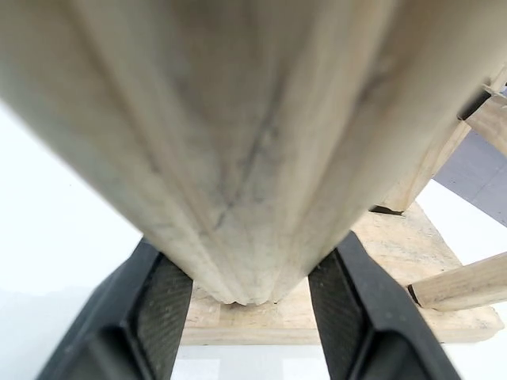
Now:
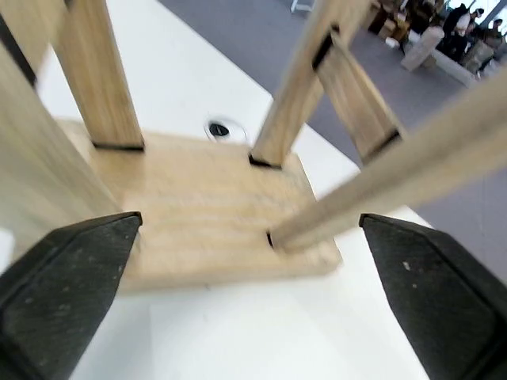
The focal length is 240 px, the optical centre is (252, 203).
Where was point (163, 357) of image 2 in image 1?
out of view
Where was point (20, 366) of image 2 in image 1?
on the gripper
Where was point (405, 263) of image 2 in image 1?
on the gripper
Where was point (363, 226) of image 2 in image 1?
on the gripper
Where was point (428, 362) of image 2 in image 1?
on the gripper
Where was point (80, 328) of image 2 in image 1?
on the gripper
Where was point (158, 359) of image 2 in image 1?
out of view
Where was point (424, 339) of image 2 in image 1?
on the gripper
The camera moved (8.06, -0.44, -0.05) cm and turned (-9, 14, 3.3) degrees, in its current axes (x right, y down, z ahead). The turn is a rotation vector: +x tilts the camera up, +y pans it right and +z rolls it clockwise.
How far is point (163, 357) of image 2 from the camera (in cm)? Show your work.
Match in image 1: out of view, so can't triangulate
Depth by eye ≈ 14.9 cm
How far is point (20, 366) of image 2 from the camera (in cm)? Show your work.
Match in image 1: it moves with the camera, so can't triangulate
Depth by eye ≈ 4.6 cm
